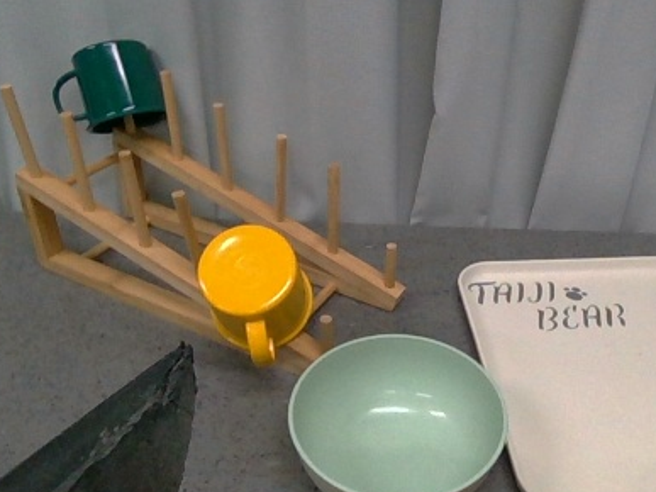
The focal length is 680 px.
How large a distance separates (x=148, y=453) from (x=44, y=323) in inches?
21.53

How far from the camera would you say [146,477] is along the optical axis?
0.285ft

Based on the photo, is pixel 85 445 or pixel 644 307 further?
pixel 644 307

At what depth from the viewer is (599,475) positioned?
43.4cm

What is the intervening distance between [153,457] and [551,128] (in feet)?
2.06

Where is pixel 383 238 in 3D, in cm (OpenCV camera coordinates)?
(5.9, -0.8, 69.4)

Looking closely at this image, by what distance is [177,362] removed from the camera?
97 millimetres

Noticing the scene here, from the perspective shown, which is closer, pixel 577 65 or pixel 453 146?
pixel 577 65

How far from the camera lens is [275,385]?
0.52m

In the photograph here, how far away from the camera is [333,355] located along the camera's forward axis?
459mm

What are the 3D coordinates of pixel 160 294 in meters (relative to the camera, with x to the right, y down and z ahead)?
(-0.141, 0.041, 0.595)

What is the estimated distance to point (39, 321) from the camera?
592 millimetres

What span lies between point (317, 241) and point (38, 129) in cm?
30.8

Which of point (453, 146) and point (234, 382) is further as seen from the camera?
point (453, 146)

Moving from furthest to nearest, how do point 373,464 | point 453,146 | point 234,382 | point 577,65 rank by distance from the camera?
point 453,146
point 577,65
point 234,382
point 373,464

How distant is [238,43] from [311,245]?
198 millimetres

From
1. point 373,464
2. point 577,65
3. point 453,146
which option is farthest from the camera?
point 453,146

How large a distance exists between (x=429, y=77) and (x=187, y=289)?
29.8 centimetres

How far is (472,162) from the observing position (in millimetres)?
668

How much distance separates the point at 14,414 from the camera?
502 millimetres

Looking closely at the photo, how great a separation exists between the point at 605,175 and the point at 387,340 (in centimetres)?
33.5

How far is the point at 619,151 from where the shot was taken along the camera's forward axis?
25.33 inches

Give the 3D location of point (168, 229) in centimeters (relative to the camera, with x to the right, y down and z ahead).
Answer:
(-15.8, -1.6, 70.3)
